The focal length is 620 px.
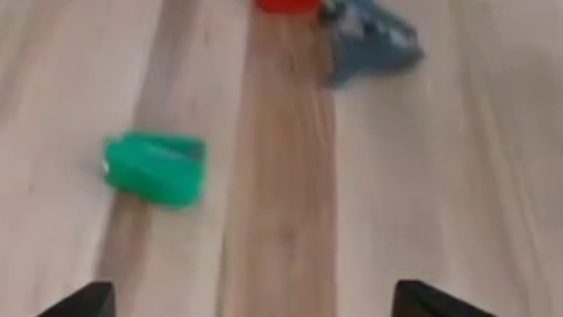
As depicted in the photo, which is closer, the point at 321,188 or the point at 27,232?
the point at 27,232

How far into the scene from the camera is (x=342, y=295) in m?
0.226

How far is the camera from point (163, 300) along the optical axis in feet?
0.684

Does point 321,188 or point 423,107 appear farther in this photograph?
point 423,107

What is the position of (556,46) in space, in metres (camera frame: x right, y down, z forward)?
(0.143, -0.058, 0.347)

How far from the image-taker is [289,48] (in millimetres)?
301

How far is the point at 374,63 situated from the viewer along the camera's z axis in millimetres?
294

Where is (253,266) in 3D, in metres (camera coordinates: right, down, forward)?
(-0.011, 0.040, 0.225)

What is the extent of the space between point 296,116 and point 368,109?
0.035m

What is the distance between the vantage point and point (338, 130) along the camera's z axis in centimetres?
27.6

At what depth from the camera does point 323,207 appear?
248 millimetres

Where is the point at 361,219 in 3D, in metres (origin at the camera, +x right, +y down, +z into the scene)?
(0.031, 0.024, 0.249)

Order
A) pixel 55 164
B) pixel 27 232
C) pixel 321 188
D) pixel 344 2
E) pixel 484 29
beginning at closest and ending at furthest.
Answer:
pixel 27 232 < pixel 55 164 < pixel 321 188 < pixel 344 2 < pixel 484 29

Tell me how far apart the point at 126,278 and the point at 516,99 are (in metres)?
0.208

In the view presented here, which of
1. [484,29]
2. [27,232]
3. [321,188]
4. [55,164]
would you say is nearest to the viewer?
[27,232]

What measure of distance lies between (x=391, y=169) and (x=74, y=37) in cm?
15.4

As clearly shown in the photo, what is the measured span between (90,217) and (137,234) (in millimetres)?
19

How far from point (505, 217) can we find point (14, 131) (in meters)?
0.205

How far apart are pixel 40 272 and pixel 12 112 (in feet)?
0.247

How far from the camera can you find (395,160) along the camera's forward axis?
10.71 inches

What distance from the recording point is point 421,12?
34.1cm

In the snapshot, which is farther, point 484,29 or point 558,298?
point 484,29

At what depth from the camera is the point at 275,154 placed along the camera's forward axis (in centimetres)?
26.0
